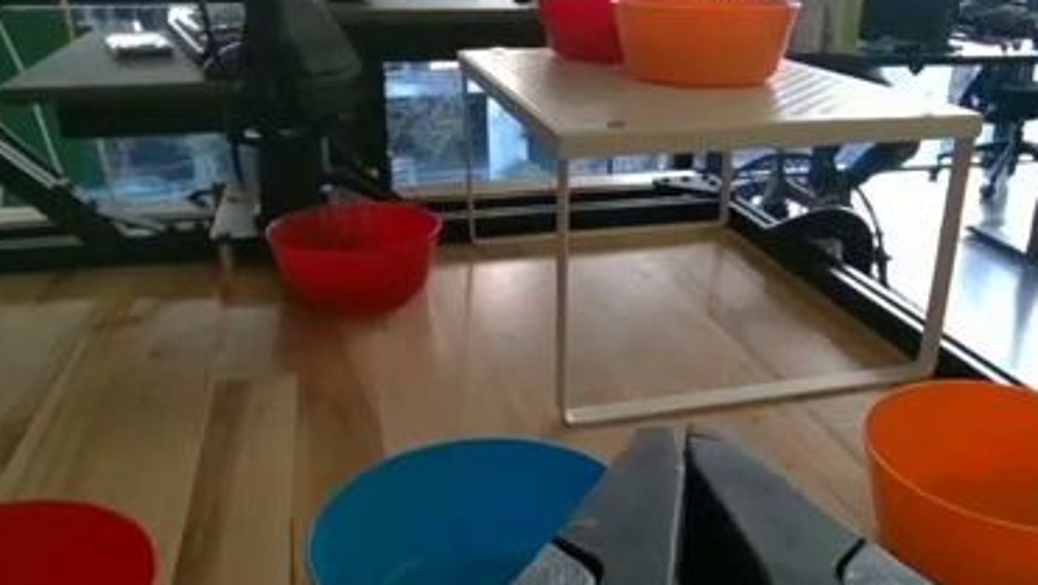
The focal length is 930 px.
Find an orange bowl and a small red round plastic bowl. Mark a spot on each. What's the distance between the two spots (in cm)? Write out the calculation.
Orange bowl: at (1022, 491), depth ≈ 41.7 cm
Small red round plastic bowl: at (345, 258), depth ≈ 59.5 cm
Offset in the image plane ≈ 37.2 cm
Depth offset = 59.5 - 41.7 = 17.8 cm
Distance = √(offset in the image plane² + depth offset²) = √(37.2² + 17.8²) = 41.2 cm
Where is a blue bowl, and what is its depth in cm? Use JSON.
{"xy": [437, 524], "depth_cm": 37.3}
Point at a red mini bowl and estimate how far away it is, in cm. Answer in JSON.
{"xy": [574, 9], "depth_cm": 63.3}
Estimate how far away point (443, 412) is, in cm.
49.6
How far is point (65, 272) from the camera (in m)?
0.68
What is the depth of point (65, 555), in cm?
33.0
